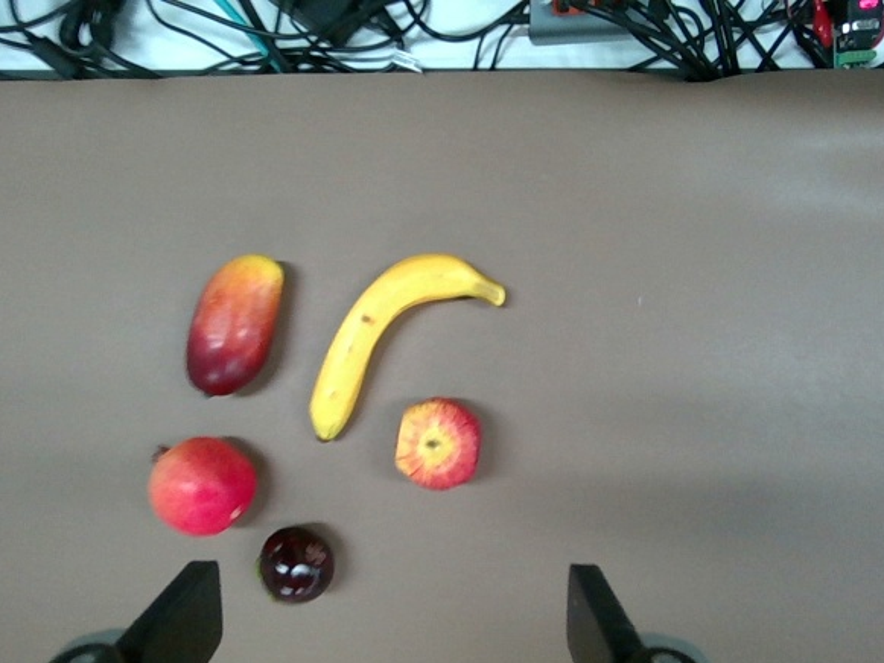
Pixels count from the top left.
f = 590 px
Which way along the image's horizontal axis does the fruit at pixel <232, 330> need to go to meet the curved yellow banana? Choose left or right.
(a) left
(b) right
b
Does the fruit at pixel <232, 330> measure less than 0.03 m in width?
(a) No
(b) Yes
a
